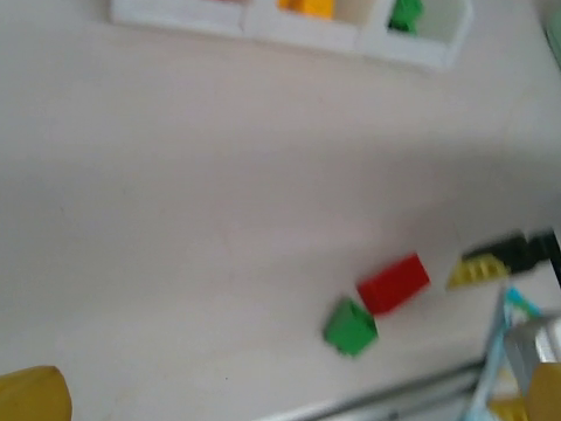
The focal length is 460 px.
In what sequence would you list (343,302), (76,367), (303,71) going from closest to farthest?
(76,367) → (343,302) → (303,71)

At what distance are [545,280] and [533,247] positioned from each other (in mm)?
250

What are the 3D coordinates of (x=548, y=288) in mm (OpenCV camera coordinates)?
(309, 90, 518)

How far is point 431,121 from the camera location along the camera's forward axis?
51.5cm

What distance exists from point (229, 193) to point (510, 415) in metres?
0.274

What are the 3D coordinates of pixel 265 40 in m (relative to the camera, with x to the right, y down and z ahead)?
(-0.013, -0.151, 0.409)

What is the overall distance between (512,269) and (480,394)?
176 mm

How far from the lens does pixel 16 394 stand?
7.9 cm

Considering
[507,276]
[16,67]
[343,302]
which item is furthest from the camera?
[343,302]

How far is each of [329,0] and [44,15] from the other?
0.253 m

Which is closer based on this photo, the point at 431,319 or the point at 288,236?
the point at 288,236

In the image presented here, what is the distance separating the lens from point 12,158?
31.5cm

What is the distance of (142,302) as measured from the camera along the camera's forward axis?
322 millimetres

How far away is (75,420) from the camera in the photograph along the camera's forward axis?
0.284 meters

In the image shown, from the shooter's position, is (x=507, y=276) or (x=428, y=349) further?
(x=428, y=349)

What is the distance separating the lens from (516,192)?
545mm

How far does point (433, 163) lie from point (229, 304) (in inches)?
11.00

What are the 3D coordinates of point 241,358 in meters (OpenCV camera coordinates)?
(-0.029, 0.110, 0.341)

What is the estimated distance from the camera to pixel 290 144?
1.376 ft

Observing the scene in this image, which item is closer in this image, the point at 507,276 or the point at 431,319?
the point at 507,276

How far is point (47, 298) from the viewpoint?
11.72 inches

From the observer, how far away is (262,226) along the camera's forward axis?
382mm

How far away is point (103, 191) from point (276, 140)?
0.155 m
